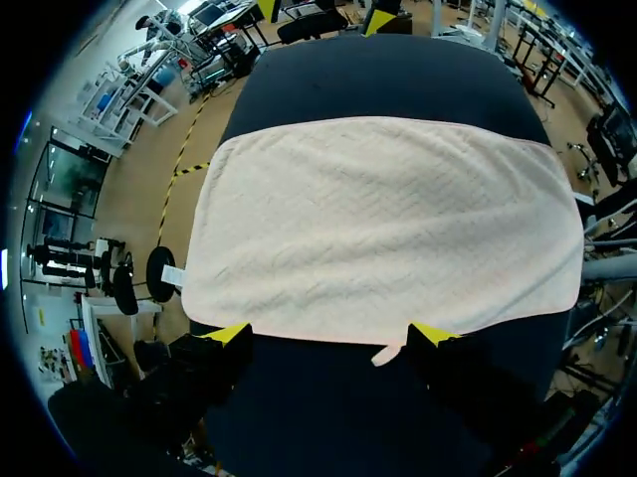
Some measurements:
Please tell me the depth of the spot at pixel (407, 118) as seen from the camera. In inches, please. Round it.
10
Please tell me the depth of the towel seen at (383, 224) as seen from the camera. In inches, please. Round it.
10
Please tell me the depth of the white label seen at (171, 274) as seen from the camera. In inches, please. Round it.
12
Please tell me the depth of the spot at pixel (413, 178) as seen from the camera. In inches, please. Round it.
10
